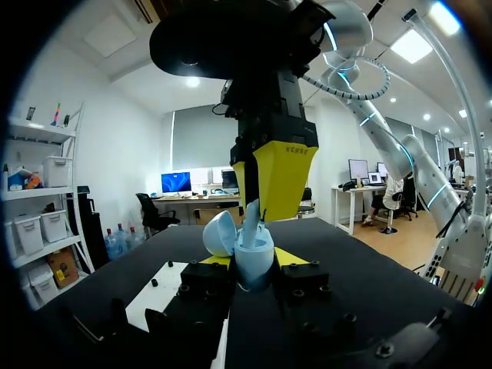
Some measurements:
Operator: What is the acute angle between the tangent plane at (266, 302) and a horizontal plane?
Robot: 0°
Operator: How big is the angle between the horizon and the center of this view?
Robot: 1°
